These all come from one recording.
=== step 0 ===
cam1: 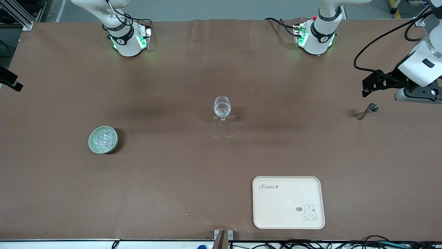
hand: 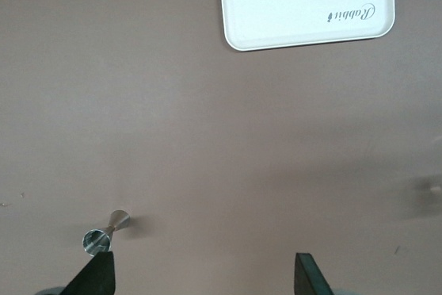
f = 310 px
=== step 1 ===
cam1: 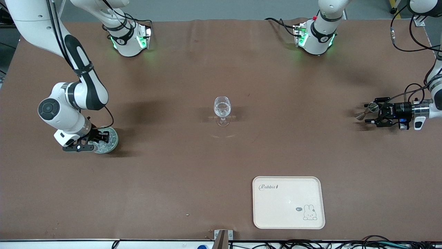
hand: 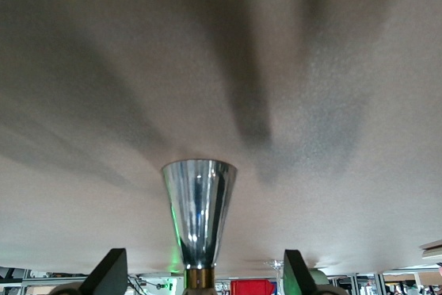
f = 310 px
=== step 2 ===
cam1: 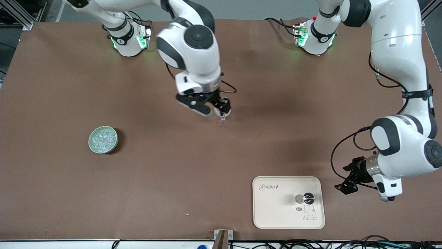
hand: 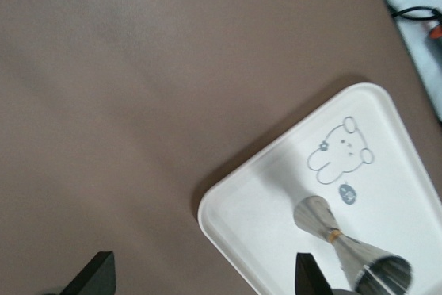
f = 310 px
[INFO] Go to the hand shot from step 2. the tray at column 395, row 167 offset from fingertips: 7.7 in right / 1.3 in up / 6.8 in forward
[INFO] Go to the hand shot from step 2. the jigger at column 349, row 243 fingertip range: 5.7 in
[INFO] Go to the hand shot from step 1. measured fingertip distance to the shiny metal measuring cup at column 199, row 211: 1.5 in
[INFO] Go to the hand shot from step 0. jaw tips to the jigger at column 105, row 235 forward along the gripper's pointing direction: 13.4 in
